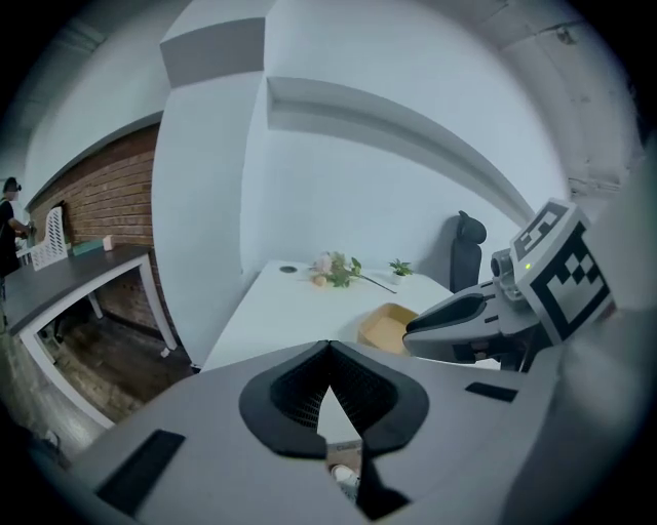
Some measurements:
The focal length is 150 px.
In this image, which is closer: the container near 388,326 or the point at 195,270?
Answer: container near 388,326
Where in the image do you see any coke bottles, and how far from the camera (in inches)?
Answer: Not in the image
